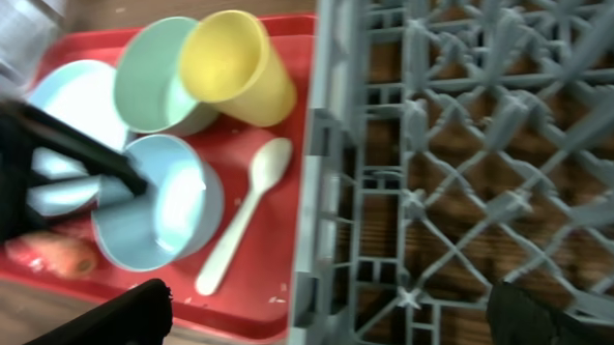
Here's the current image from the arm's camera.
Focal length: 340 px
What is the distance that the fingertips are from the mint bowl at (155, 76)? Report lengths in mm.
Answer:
Approximately 349 mm.
